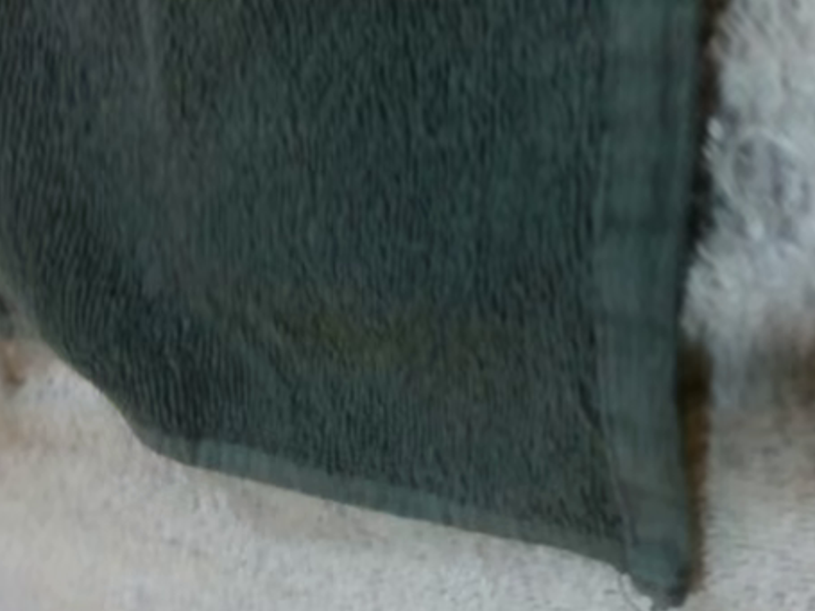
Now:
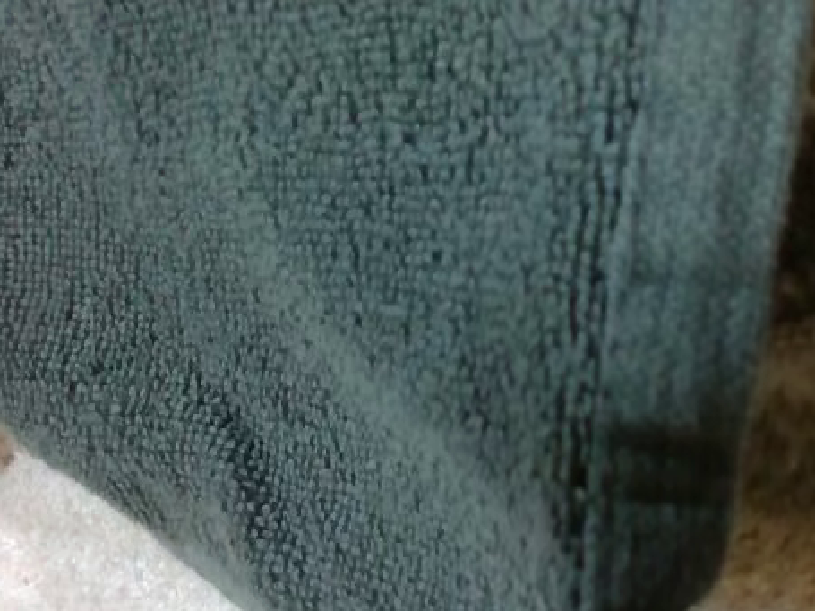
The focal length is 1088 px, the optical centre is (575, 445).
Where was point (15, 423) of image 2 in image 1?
[53, 330]
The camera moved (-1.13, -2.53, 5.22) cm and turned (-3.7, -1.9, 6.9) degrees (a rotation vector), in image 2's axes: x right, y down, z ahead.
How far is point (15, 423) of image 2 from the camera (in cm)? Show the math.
In image 1: (53, 330)
Lens distortion: small
Corrected for the turn = (53, 330) rotated by (3.7, 1.9, -6.9) degrees = (79, 322)
Shift in y = 322 - 423 = -101 px
Pixels from centre = 322 - 445 = -123 px
Depth = (focal length * move down - pixels from centre * move ahead) / shift = (1088 * (-2.53) - (-123) * 5.22) / (-101) = (-2752.64 - (-642.06)) / (-101) = -2110.58 / (-101) = 20.9 cm
